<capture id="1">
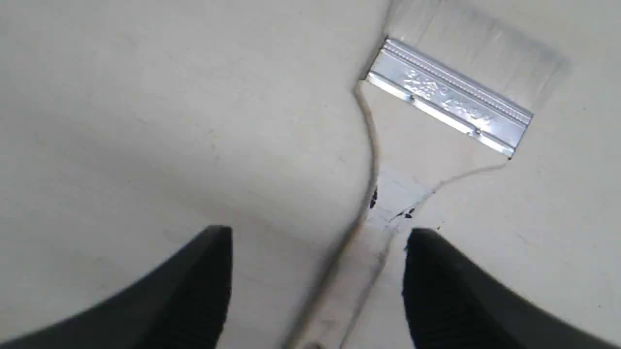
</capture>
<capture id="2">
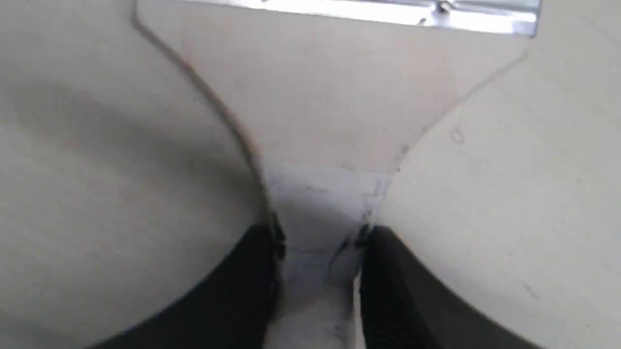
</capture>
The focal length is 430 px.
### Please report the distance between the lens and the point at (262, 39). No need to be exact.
10 cm.

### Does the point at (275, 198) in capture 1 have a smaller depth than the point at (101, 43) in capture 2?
Nope.

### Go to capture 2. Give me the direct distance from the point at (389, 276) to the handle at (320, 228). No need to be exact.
2 cm.

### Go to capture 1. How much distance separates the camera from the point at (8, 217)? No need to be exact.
23 cm.

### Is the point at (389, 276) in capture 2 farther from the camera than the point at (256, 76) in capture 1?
Nope.

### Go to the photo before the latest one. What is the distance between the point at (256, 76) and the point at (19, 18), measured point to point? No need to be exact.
13 cm.

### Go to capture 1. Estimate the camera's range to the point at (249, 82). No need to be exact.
24 cm.

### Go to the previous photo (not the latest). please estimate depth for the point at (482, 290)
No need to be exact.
8 cm.

